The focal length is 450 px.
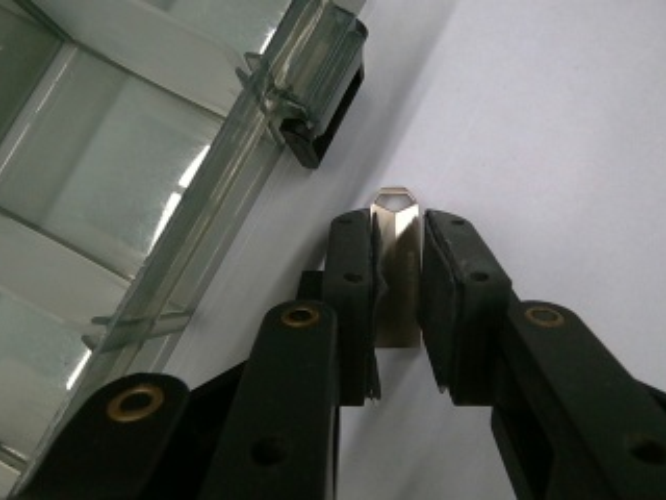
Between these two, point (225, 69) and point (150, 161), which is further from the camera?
point (150, 161)

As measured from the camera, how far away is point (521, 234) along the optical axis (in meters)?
0.109

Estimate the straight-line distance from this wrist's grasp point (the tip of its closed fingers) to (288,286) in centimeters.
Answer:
3.0

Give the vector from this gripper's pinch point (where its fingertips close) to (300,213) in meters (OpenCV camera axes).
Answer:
(-0.027, -0.015, 0.001)

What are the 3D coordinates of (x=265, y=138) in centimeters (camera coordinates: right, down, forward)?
(-1.2, -2.1, 8.5)

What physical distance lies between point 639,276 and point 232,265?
10.1 cm

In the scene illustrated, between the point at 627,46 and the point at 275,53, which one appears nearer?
the point at 275,53

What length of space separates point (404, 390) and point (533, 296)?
39mm

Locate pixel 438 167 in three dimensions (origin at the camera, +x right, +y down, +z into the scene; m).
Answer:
(0.027, -0.021, 0.112)

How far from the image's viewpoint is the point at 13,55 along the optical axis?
10.9 cm

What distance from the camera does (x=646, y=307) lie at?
0.344ft

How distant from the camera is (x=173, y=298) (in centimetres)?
8.5

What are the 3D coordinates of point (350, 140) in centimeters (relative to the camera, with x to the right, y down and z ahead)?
(0.5, -2.8, 11.4)

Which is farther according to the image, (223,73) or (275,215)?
(275,215)

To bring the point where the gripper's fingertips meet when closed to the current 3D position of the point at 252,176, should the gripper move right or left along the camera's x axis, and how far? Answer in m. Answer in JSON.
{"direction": "left", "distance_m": 0.035}

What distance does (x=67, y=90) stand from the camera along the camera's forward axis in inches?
4.68

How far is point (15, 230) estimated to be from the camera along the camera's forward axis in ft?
0.358

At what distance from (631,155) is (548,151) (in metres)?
0.021

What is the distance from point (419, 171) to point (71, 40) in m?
0.094

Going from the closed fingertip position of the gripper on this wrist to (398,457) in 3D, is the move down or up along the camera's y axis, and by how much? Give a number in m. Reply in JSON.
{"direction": "down", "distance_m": 0.042}

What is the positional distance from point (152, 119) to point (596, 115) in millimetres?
113

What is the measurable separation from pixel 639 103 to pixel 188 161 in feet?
0.382

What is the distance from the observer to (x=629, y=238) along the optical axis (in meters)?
0.107

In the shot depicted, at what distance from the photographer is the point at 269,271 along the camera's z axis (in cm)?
11.2

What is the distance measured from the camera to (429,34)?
0.378 feet
